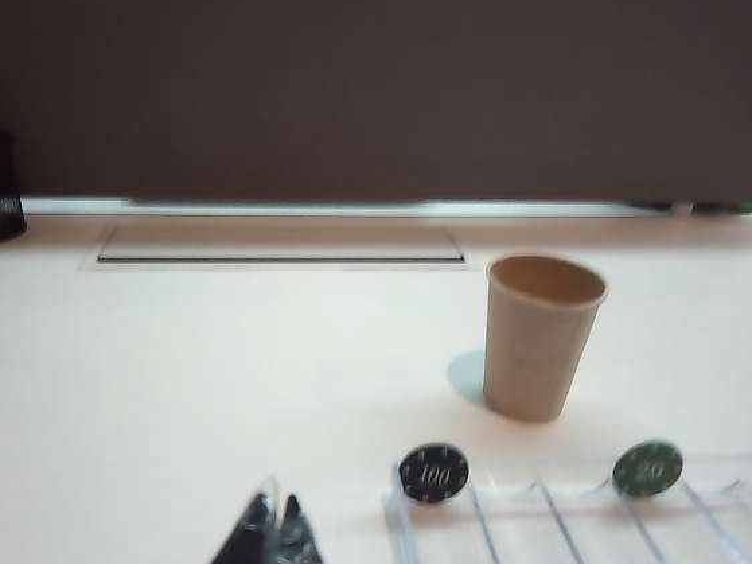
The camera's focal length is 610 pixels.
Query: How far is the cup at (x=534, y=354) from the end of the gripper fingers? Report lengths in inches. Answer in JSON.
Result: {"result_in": 12.1}
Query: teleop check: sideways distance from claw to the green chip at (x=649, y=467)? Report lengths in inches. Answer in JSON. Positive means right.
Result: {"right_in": 7.1}
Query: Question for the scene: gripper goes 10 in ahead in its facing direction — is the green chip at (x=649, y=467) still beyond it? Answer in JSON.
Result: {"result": false}
